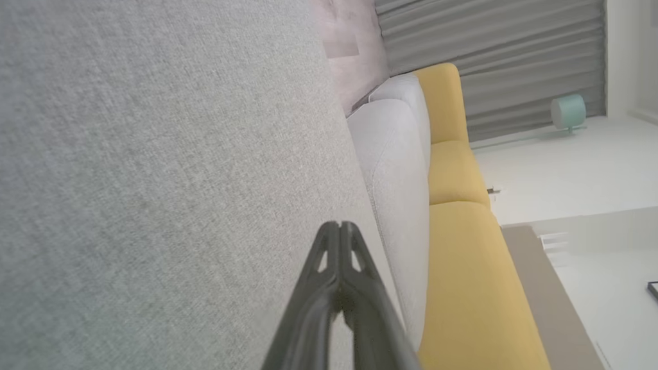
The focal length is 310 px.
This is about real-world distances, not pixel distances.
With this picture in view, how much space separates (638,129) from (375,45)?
2.406 metres

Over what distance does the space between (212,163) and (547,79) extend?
3.870 meters

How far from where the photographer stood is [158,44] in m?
0.147

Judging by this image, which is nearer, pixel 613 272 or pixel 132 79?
pixel 132 79

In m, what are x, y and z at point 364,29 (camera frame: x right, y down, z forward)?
(0.286, -1.243, 2.563)

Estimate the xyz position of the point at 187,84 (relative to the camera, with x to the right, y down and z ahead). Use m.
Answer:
(-0.069, -0.049, 0.157)

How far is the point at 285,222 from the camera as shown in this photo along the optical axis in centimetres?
21.0

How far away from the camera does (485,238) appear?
130.0 centimetres

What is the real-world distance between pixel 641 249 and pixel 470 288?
1460 mm

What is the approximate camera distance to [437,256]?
1.263 metres

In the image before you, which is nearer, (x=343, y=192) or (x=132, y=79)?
(x=132, y=79)

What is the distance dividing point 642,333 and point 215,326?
1.898 m

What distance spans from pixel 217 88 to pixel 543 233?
2.137 metres

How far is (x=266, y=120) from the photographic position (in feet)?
0.698

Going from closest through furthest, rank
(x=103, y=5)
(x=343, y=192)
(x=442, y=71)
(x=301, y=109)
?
(x=103, y=5) < (x=301, y=109) < (x=343, y=192) < (x=442, y=71)

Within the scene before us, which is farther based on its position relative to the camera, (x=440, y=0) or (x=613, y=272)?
(x=440, y=0)

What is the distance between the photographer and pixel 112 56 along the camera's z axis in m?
0.126

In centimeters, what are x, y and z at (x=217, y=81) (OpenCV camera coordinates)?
(-6.1, -5.7, 17.7)

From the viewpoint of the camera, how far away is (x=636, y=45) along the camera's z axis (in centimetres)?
277.3

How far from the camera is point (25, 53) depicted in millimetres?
100

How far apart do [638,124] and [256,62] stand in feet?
12.419

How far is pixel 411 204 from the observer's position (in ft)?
2.898

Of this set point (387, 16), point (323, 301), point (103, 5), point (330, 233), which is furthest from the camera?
point (387, 16)
